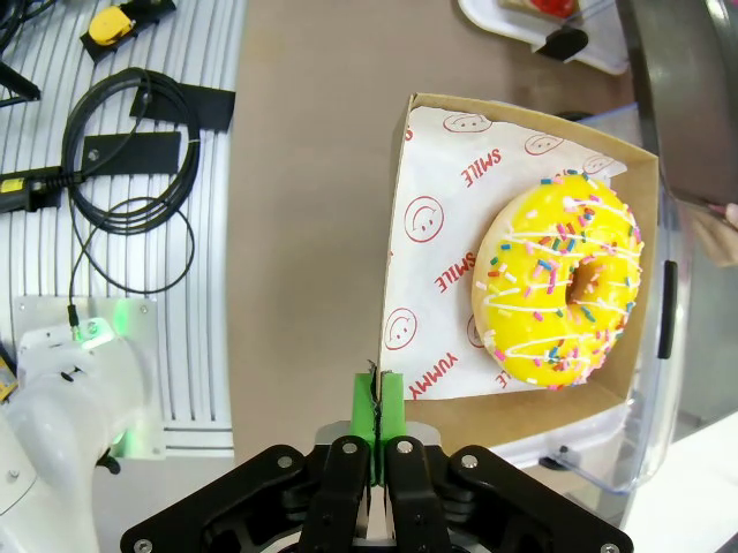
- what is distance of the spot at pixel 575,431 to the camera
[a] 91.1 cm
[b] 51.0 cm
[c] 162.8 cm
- [b]
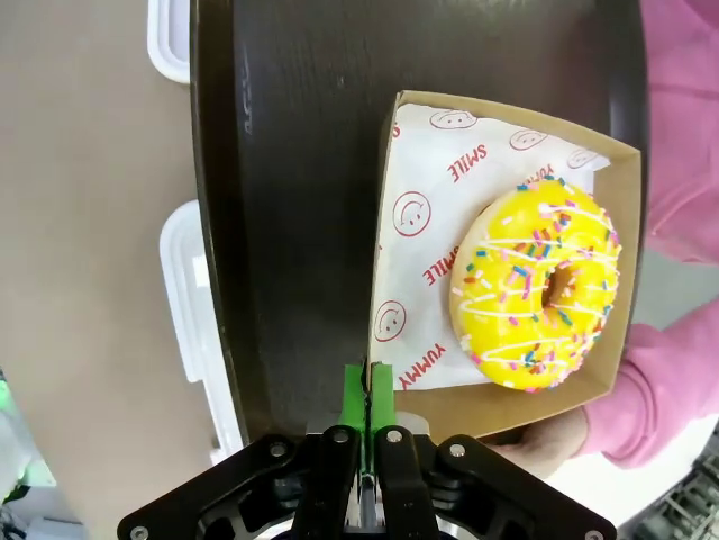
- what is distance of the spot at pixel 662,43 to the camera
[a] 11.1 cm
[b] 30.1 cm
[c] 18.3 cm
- [b]
